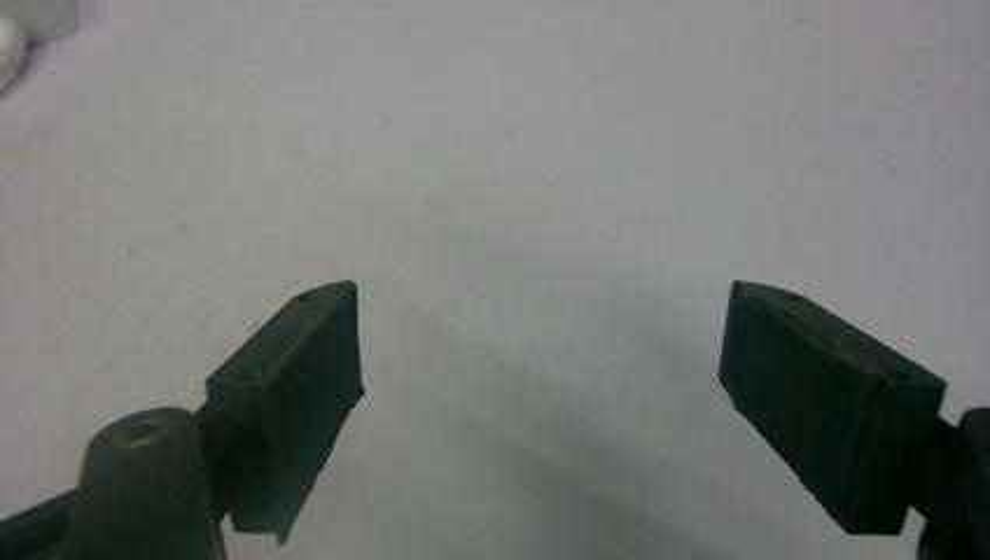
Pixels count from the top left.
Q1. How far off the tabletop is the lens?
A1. 0.137 metres.

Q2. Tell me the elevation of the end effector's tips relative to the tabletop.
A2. 0.036 metres.

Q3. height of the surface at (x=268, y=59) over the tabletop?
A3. 0.000 metres.

